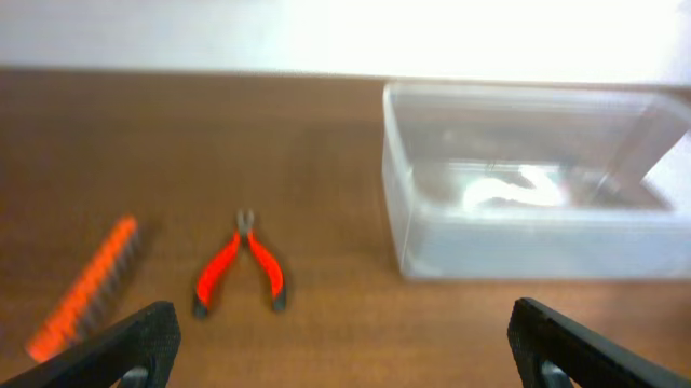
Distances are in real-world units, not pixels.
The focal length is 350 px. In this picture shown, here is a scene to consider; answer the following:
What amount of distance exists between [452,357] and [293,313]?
0.408 feet

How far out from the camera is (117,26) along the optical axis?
52.3 centimetres

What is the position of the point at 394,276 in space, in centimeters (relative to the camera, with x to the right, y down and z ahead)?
(4.1, 7.1, 30.6)

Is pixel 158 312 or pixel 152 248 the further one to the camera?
pixel 152 248

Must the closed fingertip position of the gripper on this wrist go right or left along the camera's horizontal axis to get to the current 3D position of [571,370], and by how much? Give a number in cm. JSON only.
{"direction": "right", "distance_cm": 4.7}

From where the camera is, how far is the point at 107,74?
555 millimetres

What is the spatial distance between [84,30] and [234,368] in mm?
563

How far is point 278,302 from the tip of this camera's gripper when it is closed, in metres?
0.19

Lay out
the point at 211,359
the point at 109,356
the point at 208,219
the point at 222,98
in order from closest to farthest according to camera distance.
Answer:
the point at 109,356 < the point at 211,359 < the point at 208,219 < the point at 222,98

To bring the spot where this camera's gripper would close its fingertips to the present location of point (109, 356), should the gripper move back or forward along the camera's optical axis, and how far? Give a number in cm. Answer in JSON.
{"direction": "back", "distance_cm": 2.7}

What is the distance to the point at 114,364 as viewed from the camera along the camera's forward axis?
0.230 ft

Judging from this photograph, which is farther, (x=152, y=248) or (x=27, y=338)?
(x=152, y=248)

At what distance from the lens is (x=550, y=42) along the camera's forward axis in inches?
23.30

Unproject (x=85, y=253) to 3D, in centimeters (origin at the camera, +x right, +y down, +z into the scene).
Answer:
(-22.9, 5.2, 30.4)

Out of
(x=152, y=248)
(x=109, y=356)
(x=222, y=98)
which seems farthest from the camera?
(x=222, y=98)

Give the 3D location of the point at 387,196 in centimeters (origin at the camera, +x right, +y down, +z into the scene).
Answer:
(4.3, 0.2, 37.5)

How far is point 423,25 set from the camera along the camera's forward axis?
55.6cm

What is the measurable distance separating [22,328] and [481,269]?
0.35 m

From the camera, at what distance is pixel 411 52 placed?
58.5 centimetres

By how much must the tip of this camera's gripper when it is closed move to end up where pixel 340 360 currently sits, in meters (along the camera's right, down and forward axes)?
(-0.004, 0.085, 0.155)

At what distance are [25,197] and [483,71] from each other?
26.17 inches

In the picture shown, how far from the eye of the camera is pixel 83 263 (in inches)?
11.68

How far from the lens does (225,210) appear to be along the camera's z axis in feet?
1.16

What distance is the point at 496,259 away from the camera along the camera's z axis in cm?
28.0

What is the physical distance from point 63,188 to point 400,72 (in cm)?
50.4

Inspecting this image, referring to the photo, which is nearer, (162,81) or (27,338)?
(27,338)

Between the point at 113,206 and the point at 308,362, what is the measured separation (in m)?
0.25
